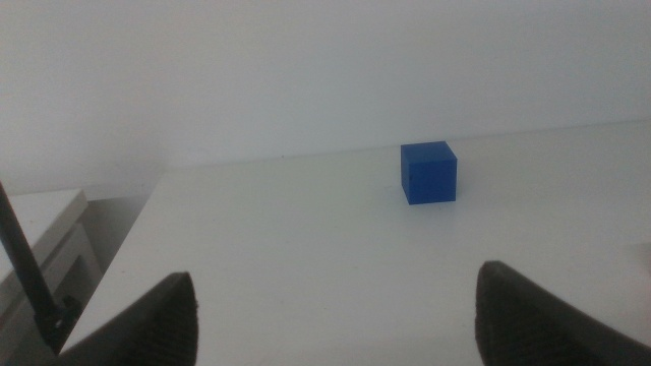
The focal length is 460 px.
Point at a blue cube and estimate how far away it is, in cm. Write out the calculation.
Position in the image: (428, 159)
Endpoints: (427, 142), (431, 201)
Apparent size = sqrt((431 - 427)^2 + (201 - 142)^2) = 59 px
Actual size ≈ 6.7 cm
Depth = focal length * actual size / apparent size = 460 * 6.7 / 59 = 52.2 cm
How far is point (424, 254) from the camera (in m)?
0.41
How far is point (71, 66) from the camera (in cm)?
57.1
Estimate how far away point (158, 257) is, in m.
0.45
